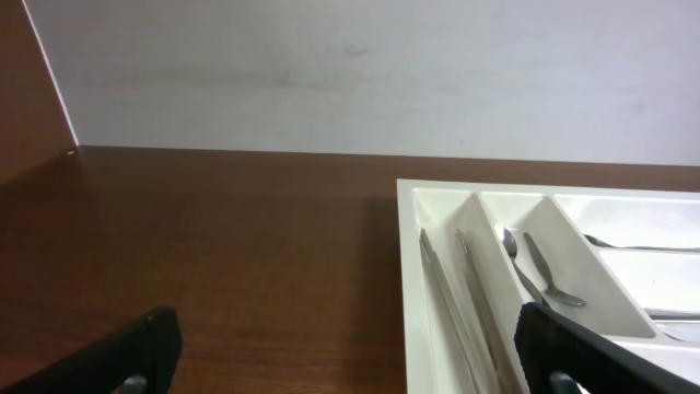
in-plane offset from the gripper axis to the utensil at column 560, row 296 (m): 0.195 right / 0.155 down
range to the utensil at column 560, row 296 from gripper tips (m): 0.310
